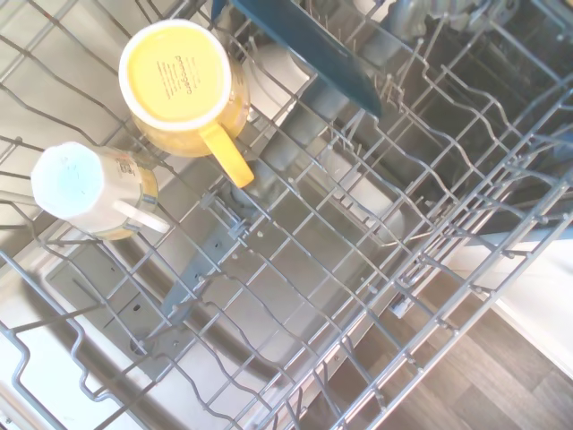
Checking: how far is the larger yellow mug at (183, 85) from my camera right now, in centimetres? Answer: 37.5
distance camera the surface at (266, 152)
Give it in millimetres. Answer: 495
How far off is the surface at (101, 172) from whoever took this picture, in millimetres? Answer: 407
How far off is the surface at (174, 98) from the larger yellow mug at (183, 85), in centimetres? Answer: 1.1
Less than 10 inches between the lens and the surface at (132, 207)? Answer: Nope.
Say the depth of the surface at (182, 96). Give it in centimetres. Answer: 37.6
